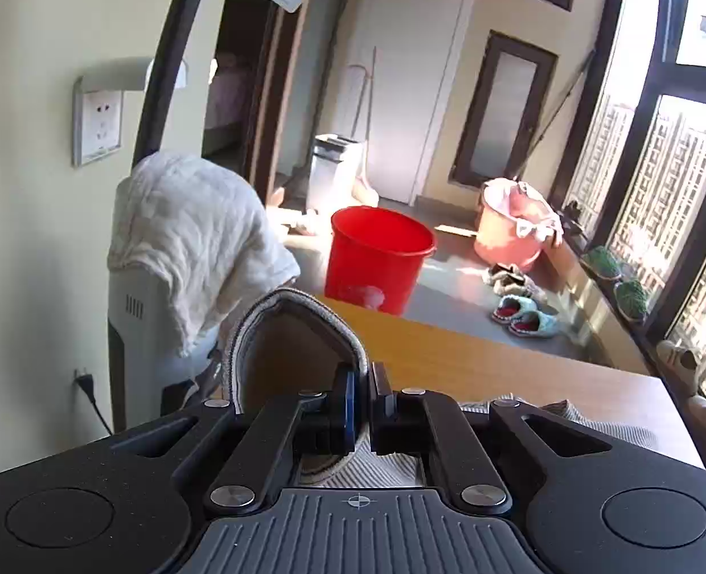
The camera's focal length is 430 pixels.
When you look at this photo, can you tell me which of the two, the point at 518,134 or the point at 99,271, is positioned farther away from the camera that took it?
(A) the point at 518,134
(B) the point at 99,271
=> A
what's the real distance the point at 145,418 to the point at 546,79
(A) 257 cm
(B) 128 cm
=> A
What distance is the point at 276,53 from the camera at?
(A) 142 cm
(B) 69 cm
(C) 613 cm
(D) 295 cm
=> A
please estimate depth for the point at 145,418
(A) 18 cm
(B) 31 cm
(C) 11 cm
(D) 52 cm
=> D
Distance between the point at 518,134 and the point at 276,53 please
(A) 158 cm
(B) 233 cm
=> A
